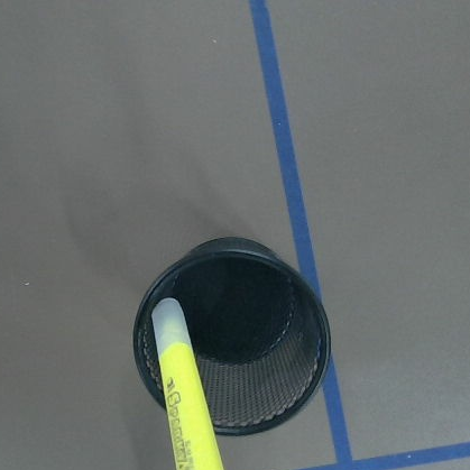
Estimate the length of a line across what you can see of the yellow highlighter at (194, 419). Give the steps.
Real size ≈ 1.6 cm
Edges: (169, 427), (209, 416)
Size in pixels = √((209 - 169)² + (427 - 416)²) = 41 px
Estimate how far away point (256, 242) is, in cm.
32.4
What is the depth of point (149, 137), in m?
0.323
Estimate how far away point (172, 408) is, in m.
0.209
